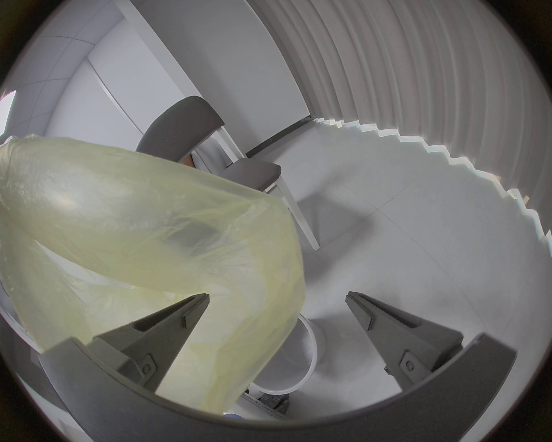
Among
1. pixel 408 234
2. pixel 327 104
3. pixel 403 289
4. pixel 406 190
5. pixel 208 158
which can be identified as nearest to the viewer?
pixel 403 289

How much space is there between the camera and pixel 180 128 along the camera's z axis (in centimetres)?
48.4

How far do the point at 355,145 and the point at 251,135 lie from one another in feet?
4.460

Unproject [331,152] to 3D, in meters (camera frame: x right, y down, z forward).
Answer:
(0.464, -0.583, 1.144)

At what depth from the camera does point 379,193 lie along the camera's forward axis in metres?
0.683

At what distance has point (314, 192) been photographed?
3.058ft

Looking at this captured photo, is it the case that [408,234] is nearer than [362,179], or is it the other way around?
[408,234]

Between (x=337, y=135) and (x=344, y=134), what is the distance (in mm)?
74

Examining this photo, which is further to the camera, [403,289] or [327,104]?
[327,104]

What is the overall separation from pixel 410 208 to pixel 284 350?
81.2 centimetres

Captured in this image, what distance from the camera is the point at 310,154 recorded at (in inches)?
50.50

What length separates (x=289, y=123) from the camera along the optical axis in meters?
1.853

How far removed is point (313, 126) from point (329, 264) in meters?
1.859

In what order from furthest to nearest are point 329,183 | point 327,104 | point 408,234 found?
point 327,104 > point 329,183 > point 408,234

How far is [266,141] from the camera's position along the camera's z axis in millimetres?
1932

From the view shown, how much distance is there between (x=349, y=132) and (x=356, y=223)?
43.56 inches

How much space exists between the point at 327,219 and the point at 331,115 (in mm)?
1461

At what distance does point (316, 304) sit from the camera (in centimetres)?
52.7

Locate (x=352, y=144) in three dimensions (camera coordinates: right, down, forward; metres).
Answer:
(0.639, -0.649, 1.085)

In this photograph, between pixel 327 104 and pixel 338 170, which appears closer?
pixel 338 170

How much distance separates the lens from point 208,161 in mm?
1178

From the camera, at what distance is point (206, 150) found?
1.182m

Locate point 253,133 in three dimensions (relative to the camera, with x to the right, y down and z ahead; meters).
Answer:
(-0.304, -1.185, 1.819)
